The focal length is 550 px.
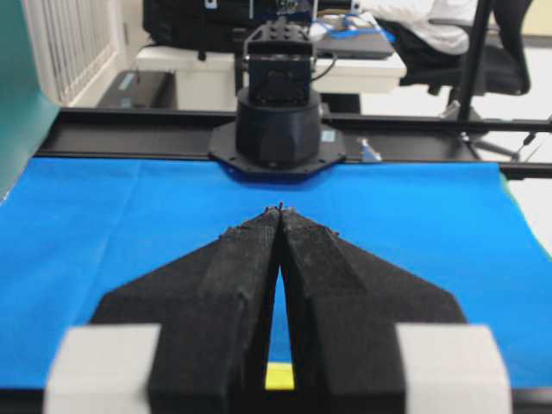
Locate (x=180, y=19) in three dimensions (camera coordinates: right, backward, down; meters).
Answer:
(-0.220, -1.408, -0.473)

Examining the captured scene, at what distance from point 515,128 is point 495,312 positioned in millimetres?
886

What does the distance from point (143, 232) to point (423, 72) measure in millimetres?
1991

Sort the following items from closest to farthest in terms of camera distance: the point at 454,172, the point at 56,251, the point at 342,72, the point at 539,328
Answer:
1. the point at 539,328
2. the point at 56,251
3. the point at 454,172
4. the point at 342,72

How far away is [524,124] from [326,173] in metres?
0.365

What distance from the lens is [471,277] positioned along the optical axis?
103mm

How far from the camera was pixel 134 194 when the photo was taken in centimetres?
73.0

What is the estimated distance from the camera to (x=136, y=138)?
2.856ft

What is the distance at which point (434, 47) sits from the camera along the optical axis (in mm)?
1937

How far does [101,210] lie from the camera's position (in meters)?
0.699

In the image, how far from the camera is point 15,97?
774 millimetres

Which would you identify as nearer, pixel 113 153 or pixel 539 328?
pixel 539 328

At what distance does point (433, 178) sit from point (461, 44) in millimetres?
1361

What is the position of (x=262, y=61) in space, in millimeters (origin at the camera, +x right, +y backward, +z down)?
(-5, -699, -181)

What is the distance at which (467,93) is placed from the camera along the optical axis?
3.012 feet

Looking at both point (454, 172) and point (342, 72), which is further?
point (342, 72)

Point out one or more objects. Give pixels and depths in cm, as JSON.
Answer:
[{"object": "towel", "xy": [278, 377], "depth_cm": 42.6}, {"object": "blue cloth", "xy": [103, 223], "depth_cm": 67.5}]

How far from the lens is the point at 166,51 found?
1.452 metres
